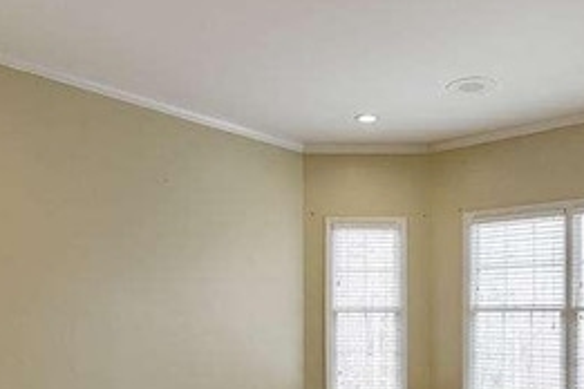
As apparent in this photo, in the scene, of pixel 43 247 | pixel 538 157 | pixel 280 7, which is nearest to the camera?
pixel 280 7

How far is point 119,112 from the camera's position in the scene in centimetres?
450

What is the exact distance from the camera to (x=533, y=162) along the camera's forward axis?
506 centimetres

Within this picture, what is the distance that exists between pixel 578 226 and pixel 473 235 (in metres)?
0.87

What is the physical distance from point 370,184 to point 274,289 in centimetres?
126

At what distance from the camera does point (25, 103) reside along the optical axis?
159 inches

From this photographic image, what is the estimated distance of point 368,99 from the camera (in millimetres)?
4592

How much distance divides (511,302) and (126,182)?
3065mm

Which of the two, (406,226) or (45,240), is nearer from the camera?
(45,240)

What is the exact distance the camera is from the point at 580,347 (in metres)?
4.56

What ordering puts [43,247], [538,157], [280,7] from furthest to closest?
1. [538,157]
2. [43,247]
3. [280,7]

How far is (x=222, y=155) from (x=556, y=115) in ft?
8.33

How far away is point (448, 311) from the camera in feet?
17.6

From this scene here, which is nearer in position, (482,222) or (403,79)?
(403,79)

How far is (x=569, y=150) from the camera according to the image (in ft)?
16.0

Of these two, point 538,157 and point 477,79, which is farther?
point 538,157

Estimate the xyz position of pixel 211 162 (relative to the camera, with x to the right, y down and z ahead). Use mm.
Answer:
(-594, -208, 5043)

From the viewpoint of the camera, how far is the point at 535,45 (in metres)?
3.67

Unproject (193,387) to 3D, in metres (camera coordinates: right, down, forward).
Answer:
(-0.72, 1.43, 4.60)

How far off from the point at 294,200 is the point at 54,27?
2.51 metres

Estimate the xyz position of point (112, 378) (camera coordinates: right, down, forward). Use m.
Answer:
(-1.16, 1.22, 4.13)

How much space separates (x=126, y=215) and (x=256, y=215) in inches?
47.4

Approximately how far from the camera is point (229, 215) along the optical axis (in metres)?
5.09
